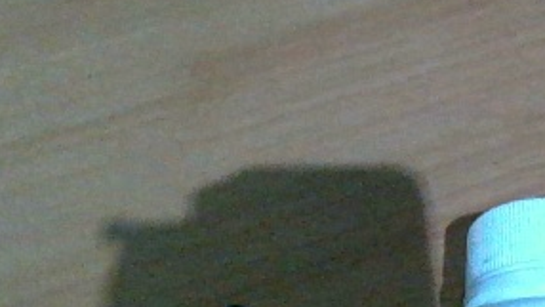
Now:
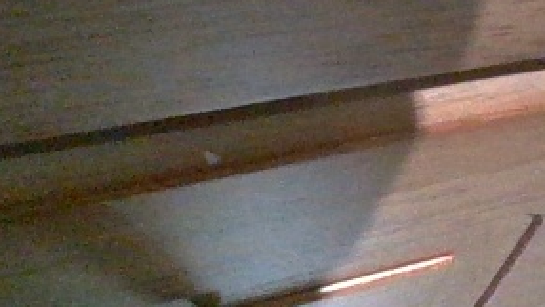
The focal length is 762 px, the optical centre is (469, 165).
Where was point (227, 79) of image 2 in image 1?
out of view
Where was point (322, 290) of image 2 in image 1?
out of view
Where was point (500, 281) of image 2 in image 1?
out of view
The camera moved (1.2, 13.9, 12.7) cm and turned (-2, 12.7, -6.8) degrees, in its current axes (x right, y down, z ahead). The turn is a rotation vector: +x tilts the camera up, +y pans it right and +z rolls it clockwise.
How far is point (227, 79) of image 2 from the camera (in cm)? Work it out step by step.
Match in image 1: out of view, so can't triangulate
Depth ≈ 5.8 cm
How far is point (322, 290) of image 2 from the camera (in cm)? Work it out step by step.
Match in image 1: out of view, so can't triangulate
Depth ≈ 10.3 cm
